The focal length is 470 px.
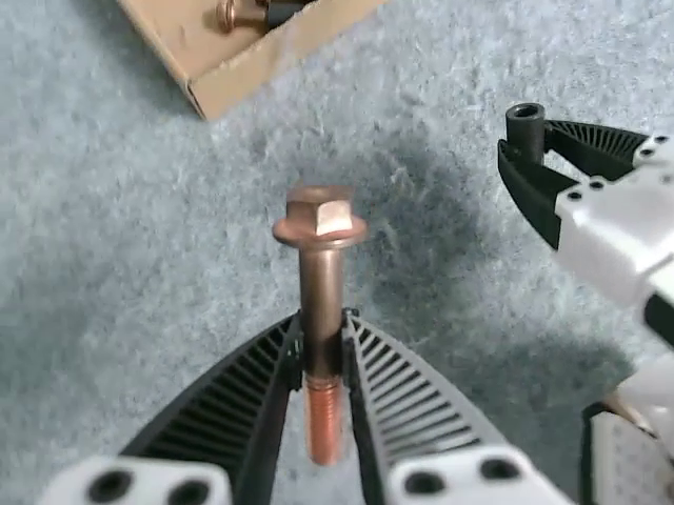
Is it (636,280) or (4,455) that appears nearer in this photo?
(636,280)

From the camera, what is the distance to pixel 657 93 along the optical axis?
31.5 centimetres

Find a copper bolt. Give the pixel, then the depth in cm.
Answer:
(321, 285), 11.6 cm

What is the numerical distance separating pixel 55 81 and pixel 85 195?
8.4 cm

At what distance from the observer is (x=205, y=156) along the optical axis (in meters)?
0.308

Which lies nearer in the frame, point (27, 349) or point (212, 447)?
point (212, 447)

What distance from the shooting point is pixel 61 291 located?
0.293 m

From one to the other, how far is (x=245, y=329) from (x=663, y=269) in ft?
0.701

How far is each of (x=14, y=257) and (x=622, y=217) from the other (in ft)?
1.088

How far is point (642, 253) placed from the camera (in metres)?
0.168

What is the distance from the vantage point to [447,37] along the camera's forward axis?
32.2 centimetres

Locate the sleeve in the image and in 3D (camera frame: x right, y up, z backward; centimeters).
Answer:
(523, 123), at (9.1, 6.3, -23.2)

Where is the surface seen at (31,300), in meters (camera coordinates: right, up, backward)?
(-0.188, -0.029, -0.293)

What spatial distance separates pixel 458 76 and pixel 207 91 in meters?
0.163

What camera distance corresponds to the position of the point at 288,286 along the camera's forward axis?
0.963ft

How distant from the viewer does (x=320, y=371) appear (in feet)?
0.389

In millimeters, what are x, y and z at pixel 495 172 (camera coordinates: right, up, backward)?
(102, 52, -306)

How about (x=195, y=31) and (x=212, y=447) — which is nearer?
(x=212, y=447)

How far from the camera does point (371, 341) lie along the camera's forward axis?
0.374ft
